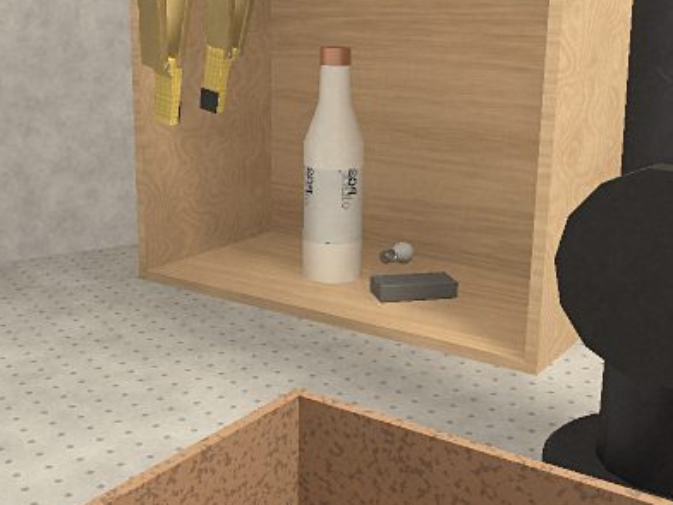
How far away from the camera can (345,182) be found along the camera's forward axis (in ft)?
2.944

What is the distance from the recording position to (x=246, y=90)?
1041 mm

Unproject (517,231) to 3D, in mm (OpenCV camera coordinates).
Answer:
(185, -22, 944)

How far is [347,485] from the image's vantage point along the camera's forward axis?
49.7 centimetres

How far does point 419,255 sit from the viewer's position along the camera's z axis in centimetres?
101.5

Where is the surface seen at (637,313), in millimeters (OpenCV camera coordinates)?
(148, 30, 456)

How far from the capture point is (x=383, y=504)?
0.486 metres

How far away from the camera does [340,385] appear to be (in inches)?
27.71

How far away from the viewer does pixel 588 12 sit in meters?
0.700

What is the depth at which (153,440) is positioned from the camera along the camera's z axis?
2.005 ft
